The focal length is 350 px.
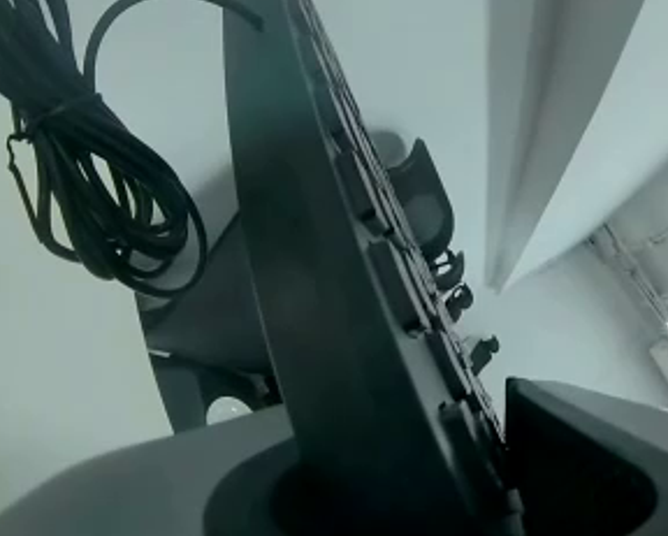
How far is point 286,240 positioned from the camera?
0.317ft

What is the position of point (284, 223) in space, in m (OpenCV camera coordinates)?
(-0.014, -0.012, 0.099)

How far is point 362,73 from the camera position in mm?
609

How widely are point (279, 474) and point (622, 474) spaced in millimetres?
70

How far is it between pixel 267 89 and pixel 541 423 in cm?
12.8

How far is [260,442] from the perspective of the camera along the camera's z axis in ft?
0.27

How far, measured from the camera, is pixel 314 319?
86 mm

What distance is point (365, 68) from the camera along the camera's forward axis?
60.0cm

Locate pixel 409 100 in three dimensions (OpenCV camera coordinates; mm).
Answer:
(152, -376, 723)

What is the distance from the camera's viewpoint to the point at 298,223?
96 mm

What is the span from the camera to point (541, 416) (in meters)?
0.07

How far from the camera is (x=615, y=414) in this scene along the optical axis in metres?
0.06

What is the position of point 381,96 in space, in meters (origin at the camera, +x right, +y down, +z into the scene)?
(0.083, -0.358, 0.682)

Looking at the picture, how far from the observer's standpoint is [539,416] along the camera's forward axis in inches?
2.93

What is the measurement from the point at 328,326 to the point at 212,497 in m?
0.04
